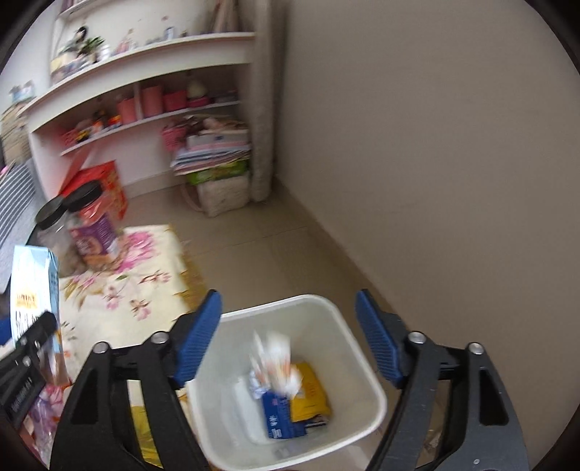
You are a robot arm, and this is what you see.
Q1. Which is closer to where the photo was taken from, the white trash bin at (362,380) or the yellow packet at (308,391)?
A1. white trash bin

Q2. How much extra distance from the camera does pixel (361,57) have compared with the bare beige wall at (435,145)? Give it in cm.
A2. 6.5

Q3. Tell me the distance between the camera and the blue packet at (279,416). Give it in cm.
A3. 33.2

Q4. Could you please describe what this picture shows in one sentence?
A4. A two-fingered gripper with blue pads is held over a white container with a few packets inside, beside a surface covered in floral cloth and some cluttered shelves against a plain wall.

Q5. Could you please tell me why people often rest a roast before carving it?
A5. Resting lets the juices settle back through the meat, so less is lost when it is cut.

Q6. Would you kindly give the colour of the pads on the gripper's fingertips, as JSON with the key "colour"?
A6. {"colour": "blue"}

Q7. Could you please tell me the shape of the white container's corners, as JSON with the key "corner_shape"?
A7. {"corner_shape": "rounded"}

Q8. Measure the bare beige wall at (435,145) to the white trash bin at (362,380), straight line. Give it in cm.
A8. 39.4

